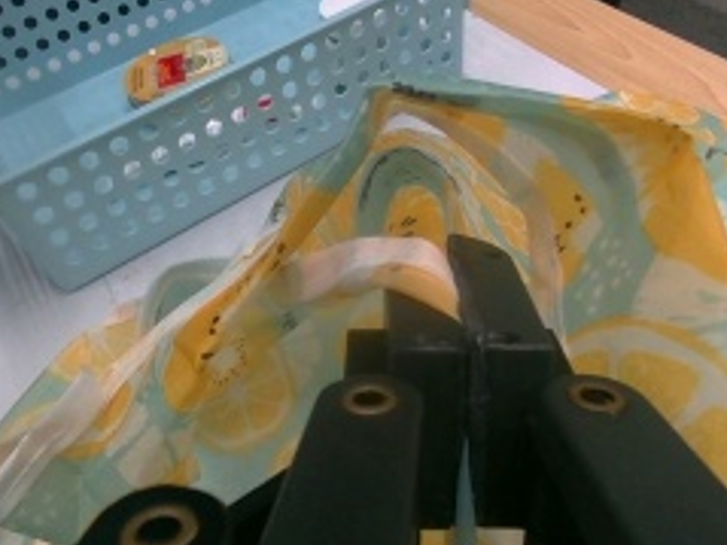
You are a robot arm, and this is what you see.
Along the viewing direction, how far away is pixel [439, 372] in centimetres? Round it.
8 centimeters.
What's the distance to pixel [457, 132] from the camera position in centimetres? Round it.
16 centimeters from the camera.
Tell me the distance from the viewpoint to pixel [22, 220]. Answer in centimetres. Round it.
Close to 30 centimeters.
depth of pixel [56, 290]
Answer in centimetres. Round it.
Roughly 35 centimeters from the viewpoint.
Is the gap between the camera and pixel [698, 245] smaller than 20 centimeters?
Yes
Camera-to-pixel [503, 513] range in centimetres? Round it.
The depth is 8 centimeters.
From where this photo was taken, how far away is pixel [123, 141] in centimetres? Round it.
Close to 31 centimeters.
